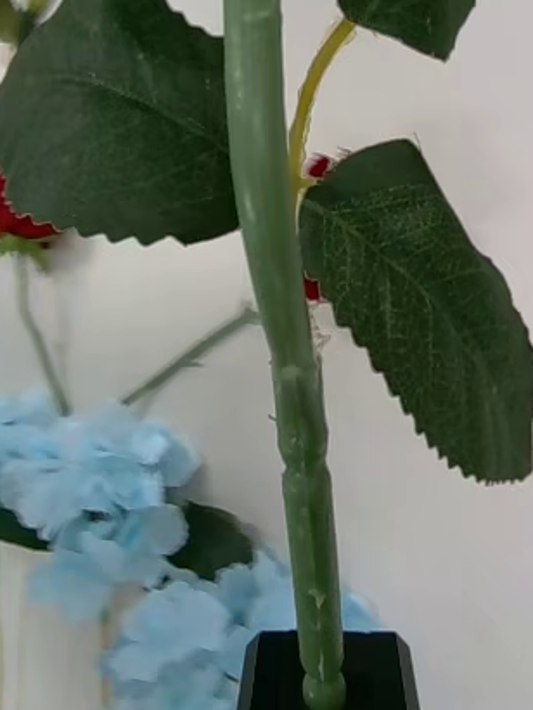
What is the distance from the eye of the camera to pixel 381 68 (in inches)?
15.92

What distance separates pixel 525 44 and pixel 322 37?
0.137 metres

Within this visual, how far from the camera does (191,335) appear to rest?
49.0 centimetres

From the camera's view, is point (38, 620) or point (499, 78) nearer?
point (499, 78)

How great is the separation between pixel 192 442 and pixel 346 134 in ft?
0.766

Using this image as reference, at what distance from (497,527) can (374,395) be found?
0.327ft

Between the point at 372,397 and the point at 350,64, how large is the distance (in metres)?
0.210

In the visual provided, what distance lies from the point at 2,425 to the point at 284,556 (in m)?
0.236

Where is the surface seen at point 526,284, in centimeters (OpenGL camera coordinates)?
(13.8, 3.7, -35.0)

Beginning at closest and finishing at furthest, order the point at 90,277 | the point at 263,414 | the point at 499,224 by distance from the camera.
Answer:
the point at 499,224
the point at 263,414
the point at 90,277

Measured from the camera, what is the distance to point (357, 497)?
0.407 meters

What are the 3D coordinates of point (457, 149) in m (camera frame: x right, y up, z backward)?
(0.109, 0.117, -0.374)

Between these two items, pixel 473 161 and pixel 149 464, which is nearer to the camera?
pixel 473 161

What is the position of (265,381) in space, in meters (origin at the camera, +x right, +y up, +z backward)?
(0.000, -0.017, -0.449)

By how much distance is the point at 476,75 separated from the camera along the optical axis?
1.209 ft

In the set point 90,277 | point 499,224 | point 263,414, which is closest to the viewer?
point 499,224

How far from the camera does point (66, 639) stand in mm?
557

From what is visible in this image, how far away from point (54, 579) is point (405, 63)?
0.365 m

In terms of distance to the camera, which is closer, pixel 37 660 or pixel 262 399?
pixel 262 399

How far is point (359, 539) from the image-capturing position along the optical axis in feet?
1.333

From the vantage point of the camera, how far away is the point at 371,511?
1.317 ft

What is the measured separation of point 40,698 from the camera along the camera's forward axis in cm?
57.2

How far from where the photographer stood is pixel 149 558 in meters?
0.422
